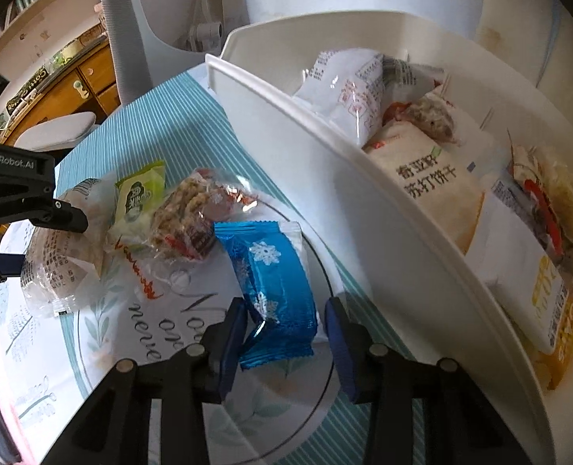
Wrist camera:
Q: How far is the spot at 377,85 away from the white biscuit packet at 428,181? [inches] A rough figure will do. Digits only.
A: 3
Q: What's nearer the camera in this picture, the blue snack packet at 275,285 or the green packet at 140,195?
A: blue snack packet
Q: How far is the white tray at 325,173 from where the picture was taken? [inches] A rough figure will do. Digits only.
A: 3
Q: Give me the direct distance from the worktop at 154,126 to the blue snack packet at 275,285. [inches] A rough figure will do. Digits only.
A: 9
Q: camera to the white biscuit packet at 428,181 distance pls
[inches] A rough figure will do. Digits only.
A: 5
Q: Depth-wise, how much farther is the worktop at 154,126 than the spot at 290,280? [inches] A rough figure will do. Digits only.
A: 4
